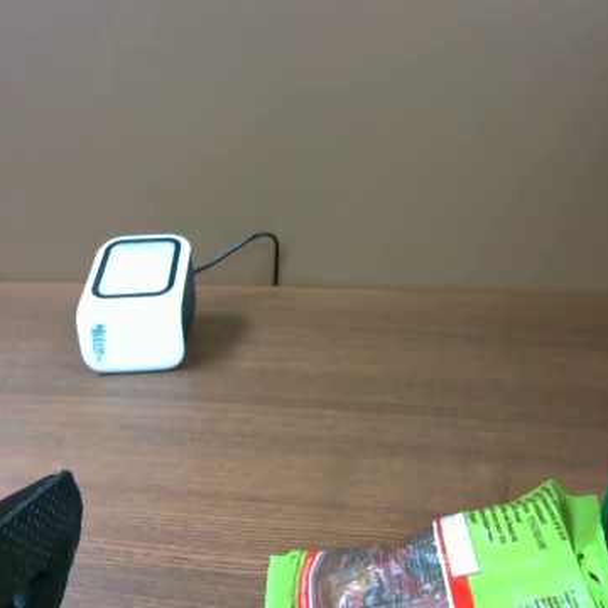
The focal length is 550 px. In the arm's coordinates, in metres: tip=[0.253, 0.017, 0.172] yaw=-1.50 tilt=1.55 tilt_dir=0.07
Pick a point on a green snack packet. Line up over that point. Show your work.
Green snack packet: at (515, 554)
Going straight down, the gripper lands: below the picture
Error right in the picture ≈ 0.070 m
Error up in the picture ≈ 0.092 m
Picture right, in the arm's axes = (cos(yaw), sin(yaw)) = (cos(-1.50), sin(-1.50)) = (0.071, -0.997)
Picture up, in the arm's axes = (-sin(yaw), cos(yaw)) = (0.997, 0.071)
Move = error right * picture right + error up * picture up = 0.070 * (0.071, -0.997) + 0.092 * (0.997, 0.071) = (0.097, -0.063) m
Target = tip + move = (0.253, 0.017) + (0.097, -0.063) = (0.350, -0.046) m
Length of the move = sqrt(0.097^2 + (-0.063)^2) = 0.116 m
Already lined up (within 0.02 m)? 0.116 >= 0.02, so no
